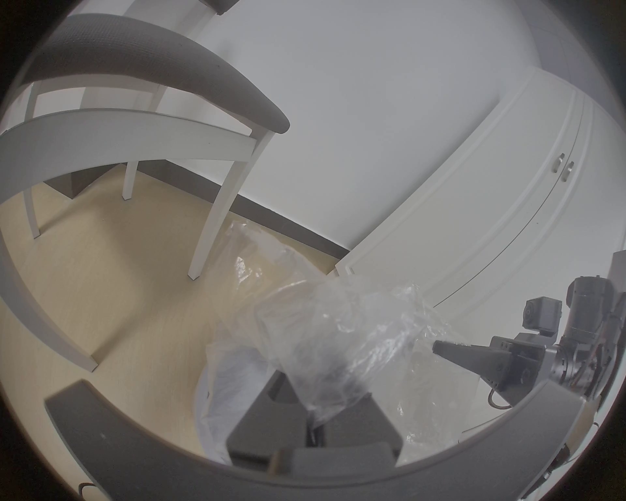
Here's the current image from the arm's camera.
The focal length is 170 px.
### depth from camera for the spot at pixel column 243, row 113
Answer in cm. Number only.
12.8

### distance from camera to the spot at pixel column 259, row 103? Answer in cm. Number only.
13.6

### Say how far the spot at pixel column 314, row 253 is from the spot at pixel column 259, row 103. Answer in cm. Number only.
83.8

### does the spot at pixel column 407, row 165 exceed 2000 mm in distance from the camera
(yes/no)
no

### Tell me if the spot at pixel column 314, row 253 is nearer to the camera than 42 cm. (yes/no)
no

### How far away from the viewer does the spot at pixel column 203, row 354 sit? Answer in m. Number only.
0.295

